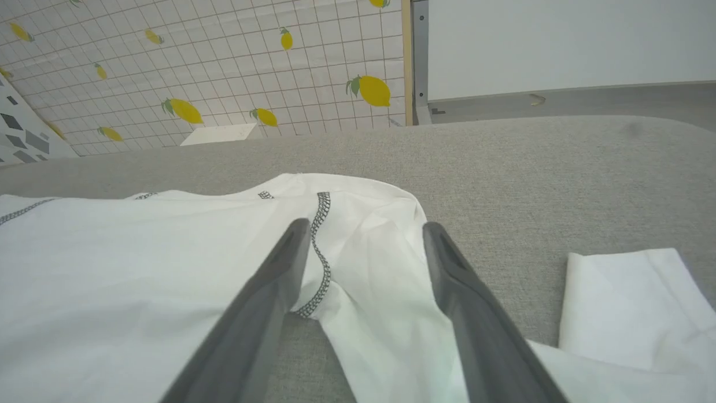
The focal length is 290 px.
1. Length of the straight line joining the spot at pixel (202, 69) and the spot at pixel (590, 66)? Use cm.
Roughly 113.7 cm.
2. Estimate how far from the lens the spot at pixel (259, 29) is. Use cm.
Roughly 69.2 cm.
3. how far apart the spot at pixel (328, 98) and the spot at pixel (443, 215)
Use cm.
Roughly 67.8 cm.
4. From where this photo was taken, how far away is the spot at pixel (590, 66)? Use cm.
Roughly 84.3 cm.
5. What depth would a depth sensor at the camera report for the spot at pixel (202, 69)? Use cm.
Roughly 77.6 cm.
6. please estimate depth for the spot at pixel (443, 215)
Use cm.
Roughly 20.8 cm.
